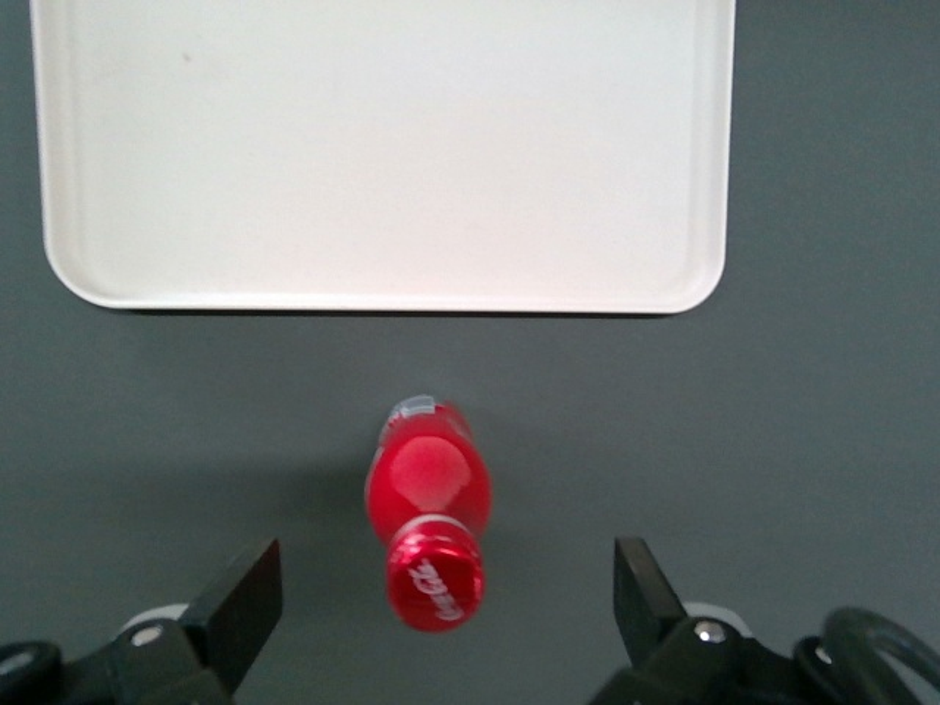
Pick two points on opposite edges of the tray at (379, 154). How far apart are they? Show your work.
Actual size: about 38.3 cm
Edge pixels: (40, 157), (727, 157)
Apparent size = 727 - 40 = 687 px
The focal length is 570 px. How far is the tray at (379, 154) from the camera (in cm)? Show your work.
Distance = focal length * actual size / apparent size = 570 * 38.3 / 687 = 31.8 cm
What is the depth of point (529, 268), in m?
0.33
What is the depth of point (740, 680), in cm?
8.5
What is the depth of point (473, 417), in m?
0.34
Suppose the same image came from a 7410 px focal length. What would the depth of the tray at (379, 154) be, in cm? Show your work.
Distance = focal length * actual size / apparent size = 7410 * 38.3 / 687 = 413.1 cm
